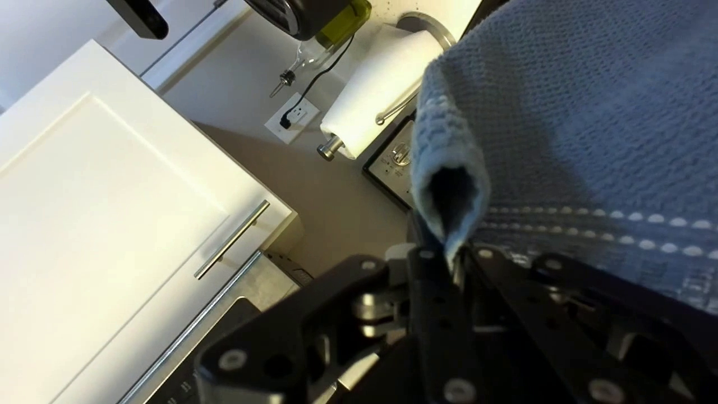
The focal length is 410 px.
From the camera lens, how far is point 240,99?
1.022m

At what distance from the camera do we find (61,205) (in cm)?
64.2

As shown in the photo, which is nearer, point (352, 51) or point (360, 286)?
point (360, 286)

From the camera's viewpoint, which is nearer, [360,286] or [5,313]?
[360,286]

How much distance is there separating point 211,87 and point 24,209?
20.03 inches

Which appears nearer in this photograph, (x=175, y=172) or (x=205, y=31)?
(x=175, y=172)

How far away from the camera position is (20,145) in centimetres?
64.9

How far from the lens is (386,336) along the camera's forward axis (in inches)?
5.06

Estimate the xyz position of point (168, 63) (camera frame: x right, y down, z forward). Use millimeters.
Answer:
(-476, -344, 1017)

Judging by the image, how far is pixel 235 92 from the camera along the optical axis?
1.024 metres

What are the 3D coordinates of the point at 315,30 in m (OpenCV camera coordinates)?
(-0.093, -0.347, 0.829)

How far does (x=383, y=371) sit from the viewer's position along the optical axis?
85 millimetres

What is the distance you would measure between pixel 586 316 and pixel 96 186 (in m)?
0.724

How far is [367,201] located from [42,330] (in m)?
0.647

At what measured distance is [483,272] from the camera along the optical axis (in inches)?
4.66

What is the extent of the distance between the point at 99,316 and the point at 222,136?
514 millimetres

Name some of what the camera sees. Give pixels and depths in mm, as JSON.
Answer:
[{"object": "panelled cabinet door", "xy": [95, 191], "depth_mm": 650}, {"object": "white paper roll", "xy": [381, 92], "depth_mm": 806}]

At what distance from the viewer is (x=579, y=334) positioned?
0.279ft
